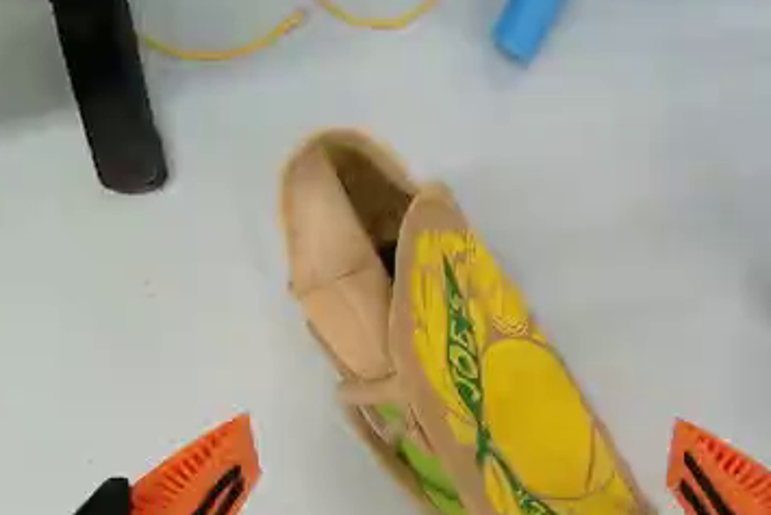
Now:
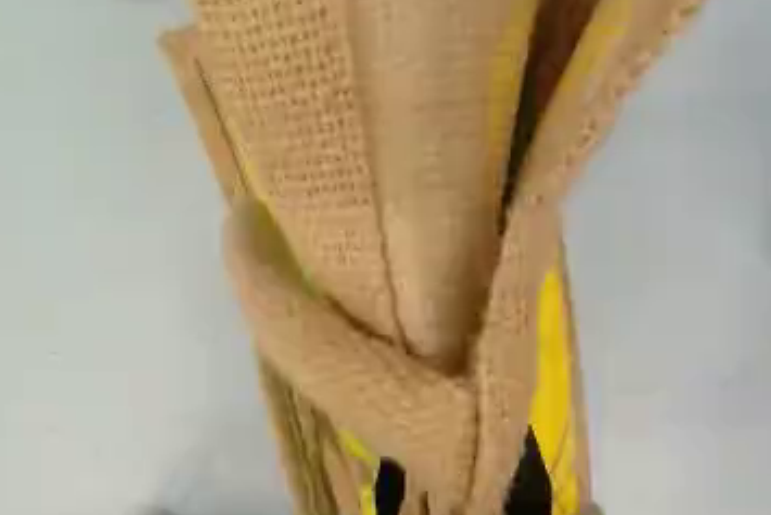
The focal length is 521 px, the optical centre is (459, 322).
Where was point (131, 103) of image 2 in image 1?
[121, 295]
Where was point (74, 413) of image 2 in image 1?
out of view
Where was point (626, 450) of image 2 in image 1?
out of view
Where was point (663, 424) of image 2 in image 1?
out of view
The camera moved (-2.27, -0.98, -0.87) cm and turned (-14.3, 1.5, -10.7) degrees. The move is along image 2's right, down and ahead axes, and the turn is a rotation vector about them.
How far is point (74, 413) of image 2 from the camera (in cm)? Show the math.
In image 1: out of view, so can't triangulate
Estimated depth ≈ 66.9 cm
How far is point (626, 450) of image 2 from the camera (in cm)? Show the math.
In image 1: out of view, so can't triangulate
Estimated depth ≈ 71.2 cm
